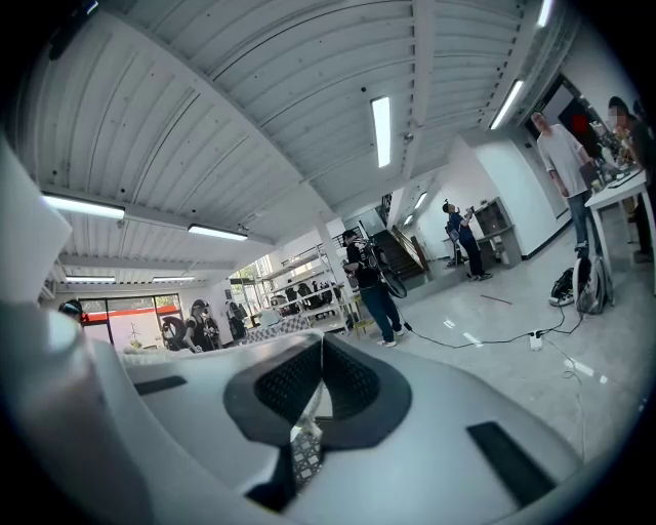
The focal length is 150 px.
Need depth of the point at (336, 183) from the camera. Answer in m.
2.93
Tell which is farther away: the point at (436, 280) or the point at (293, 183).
point at (436, 280)
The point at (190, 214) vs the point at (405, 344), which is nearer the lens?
point at (405, 344)
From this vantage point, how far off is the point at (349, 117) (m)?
1.59
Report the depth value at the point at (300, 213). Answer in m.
3.61
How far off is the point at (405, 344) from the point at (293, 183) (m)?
3.02
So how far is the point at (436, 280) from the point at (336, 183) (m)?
3.10
